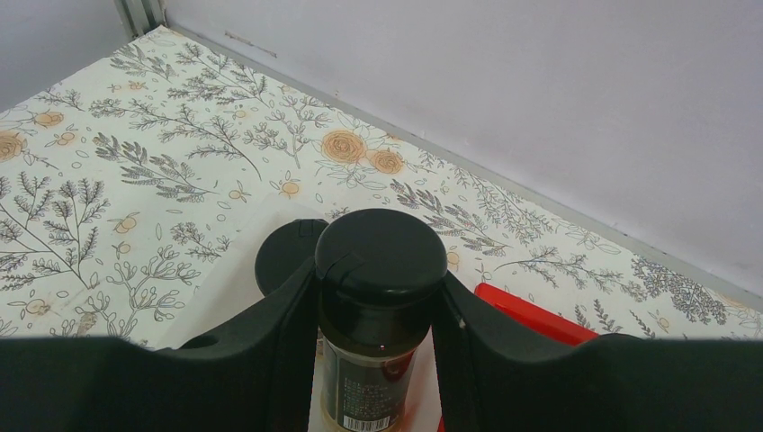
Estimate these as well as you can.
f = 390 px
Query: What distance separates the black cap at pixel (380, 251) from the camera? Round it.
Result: Approx. 4 in
